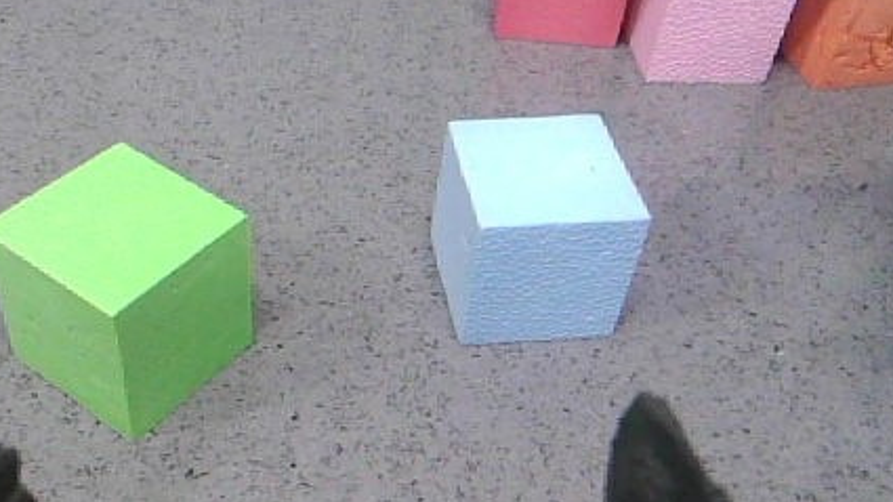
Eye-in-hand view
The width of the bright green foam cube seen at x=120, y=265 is 9 cm.
